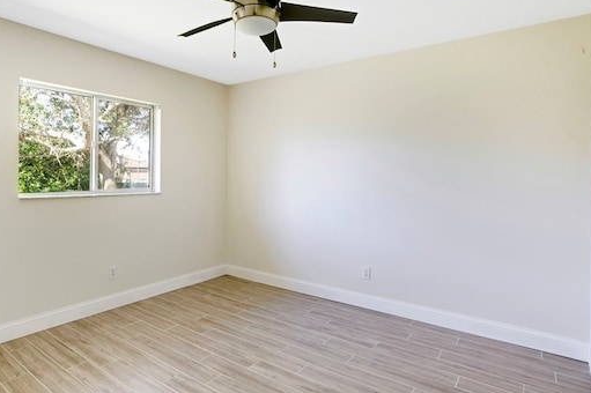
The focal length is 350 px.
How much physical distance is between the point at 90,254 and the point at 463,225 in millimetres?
3447

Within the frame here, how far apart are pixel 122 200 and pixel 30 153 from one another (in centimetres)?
93

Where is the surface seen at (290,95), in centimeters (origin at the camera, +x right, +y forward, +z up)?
(-7, 413, 122)

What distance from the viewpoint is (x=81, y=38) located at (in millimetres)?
2922

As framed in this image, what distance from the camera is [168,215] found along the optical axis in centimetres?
398

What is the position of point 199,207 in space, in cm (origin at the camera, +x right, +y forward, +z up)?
(-124, 439, -14)

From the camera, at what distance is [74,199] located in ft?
10.0

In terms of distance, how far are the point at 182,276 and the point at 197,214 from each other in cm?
78

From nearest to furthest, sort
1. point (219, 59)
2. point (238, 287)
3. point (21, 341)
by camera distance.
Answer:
point (21, 341) < point (219, 59) < point (238, 287)

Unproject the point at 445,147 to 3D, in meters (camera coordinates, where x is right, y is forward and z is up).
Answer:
(1.34, 3.25, 0.45)

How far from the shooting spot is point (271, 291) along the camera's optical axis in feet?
13.6

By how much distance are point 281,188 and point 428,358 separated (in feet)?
7.56

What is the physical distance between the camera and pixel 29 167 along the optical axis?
2780mm

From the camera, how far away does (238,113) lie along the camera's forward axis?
15.1 ft

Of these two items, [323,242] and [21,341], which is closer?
[21,341]

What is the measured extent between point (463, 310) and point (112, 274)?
3.33 m

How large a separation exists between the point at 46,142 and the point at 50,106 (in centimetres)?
33

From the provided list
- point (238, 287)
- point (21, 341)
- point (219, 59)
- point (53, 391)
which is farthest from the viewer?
point (238, 287)

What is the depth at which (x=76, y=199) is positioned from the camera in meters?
3.08

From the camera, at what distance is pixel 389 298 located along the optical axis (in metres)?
3.62

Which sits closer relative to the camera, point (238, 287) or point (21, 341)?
point (21, 341)

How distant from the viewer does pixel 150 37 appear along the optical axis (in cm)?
293

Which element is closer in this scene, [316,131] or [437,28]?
[437,28]
